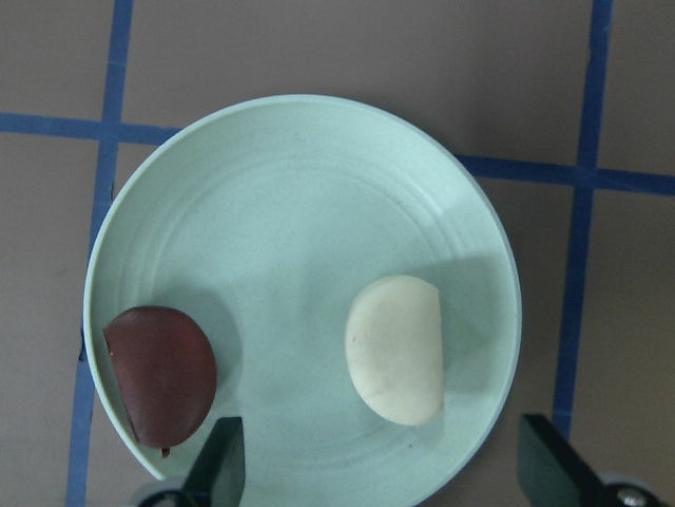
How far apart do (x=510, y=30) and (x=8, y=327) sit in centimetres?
29.8

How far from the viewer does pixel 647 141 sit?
0.787ft

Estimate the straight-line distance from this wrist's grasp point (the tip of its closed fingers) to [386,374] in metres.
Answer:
0.048

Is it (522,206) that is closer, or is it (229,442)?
(229,442)

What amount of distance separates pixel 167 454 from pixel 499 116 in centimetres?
22.4

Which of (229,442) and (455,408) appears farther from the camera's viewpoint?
(455,408)

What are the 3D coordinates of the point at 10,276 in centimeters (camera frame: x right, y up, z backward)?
(-17.3, -1.2, -25.3)

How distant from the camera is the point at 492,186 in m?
0.243

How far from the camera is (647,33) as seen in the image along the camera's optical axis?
0.785 ft

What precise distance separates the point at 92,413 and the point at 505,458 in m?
0.213

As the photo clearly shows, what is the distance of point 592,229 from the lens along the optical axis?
0.792 ft

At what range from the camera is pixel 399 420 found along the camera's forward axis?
0.694 feet

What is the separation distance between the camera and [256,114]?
22.5 centimetres

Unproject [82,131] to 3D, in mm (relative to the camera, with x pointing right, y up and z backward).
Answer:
(-133, 62, -250)

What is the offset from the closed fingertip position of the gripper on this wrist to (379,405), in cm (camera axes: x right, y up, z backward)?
(0.4, -0.7, -5.0)

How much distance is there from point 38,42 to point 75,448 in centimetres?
21.1

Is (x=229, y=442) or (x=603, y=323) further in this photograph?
(x=603, y=323)

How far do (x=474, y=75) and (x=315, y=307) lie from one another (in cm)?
14.0

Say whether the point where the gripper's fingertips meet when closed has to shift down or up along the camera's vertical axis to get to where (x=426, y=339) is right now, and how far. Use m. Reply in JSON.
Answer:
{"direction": "up", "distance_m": 0.021}

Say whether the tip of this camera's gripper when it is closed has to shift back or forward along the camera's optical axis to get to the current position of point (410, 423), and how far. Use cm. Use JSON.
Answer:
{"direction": "forward", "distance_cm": 5.1}

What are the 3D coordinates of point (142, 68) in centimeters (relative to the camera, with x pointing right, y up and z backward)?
(-10.2, 9.4, -24.9)

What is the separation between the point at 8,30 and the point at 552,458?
0.309 m

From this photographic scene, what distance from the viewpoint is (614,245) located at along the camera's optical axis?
24.1 cm

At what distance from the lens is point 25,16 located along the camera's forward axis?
0.823ft

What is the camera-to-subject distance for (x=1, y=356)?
9.98 inches
